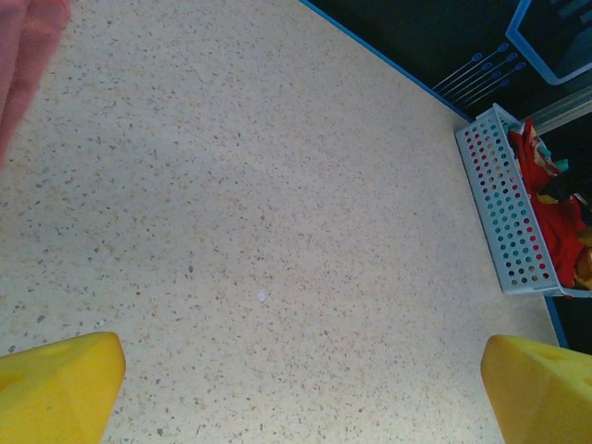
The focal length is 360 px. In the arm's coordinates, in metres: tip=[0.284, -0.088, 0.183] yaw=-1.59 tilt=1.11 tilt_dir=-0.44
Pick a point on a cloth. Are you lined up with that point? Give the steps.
Cloth: pixel (31, 23)
Going straight down, the gripper lands at: (118, 382)
Offset right in the picture ≈ -0.110 m
Offset up in the picture ≈ 0.215 m
Picture right, in the arm's axes = (cos(yaw), sin(yaw)) = (cos(-1.59), sin(-1.59)) = (-0.019, -1.000)
Picture up, in the arm's axes = (-sin(yaw), cos(yaw)) = (1.000, -0.019)
Move = offset right * picture right + offset up * picture up = -0.110 * (-0.019, -1.000) + 0.215 * (1.000, -0.019) = (0.217, 0.106) m
New position = tip + move = (0.284, -0.088) + (0.217, 0.106) = (0.501, 0.018) m
Distance to move = sqrt(0.217^2 + 0.106^2) = 0.242 m
Lined up (within 0.02 m)? 0.242 >= 0.02, so no
